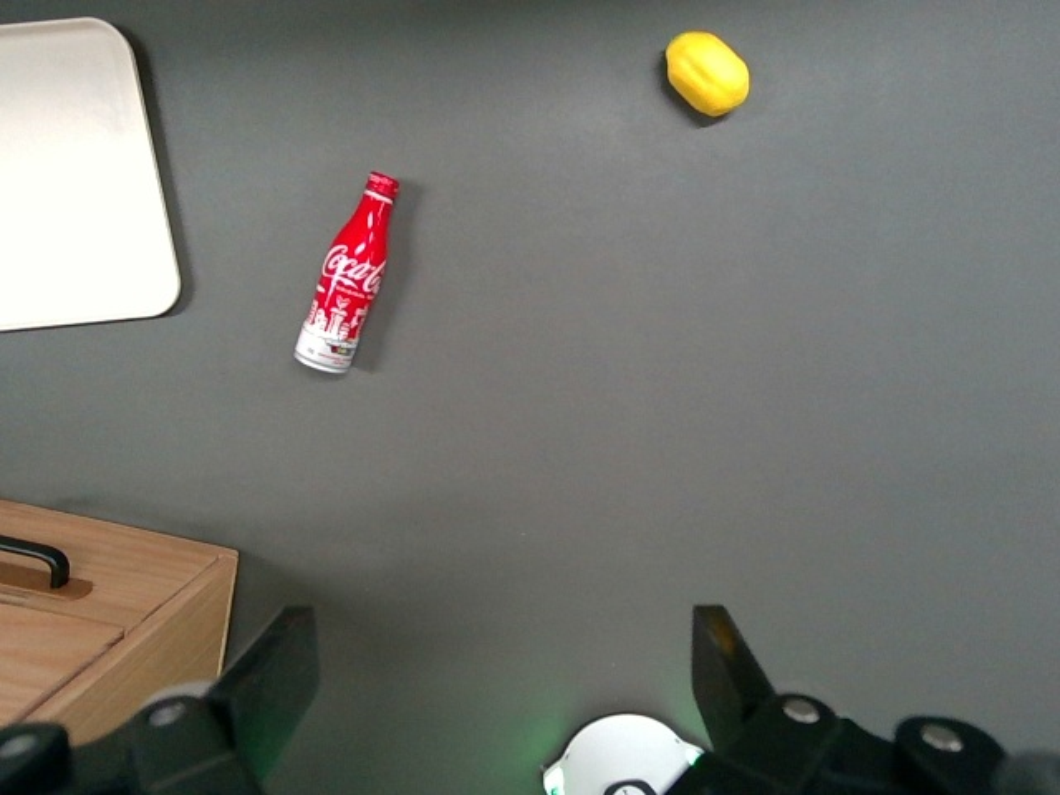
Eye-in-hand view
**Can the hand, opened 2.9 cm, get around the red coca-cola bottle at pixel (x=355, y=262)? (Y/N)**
N

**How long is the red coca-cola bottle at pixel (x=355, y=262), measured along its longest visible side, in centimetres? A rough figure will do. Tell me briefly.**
Looks like 19 cm.

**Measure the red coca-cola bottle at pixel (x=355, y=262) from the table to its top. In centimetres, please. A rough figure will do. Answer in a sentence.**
Its top is 5 cm up.

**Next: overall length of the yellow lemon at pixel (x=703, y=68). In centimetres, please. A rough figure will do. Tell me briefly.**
around 8 cm

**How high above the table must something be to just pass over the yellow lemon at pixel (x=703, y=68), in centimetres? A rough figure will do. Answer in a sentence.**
It reaches 5 cm.

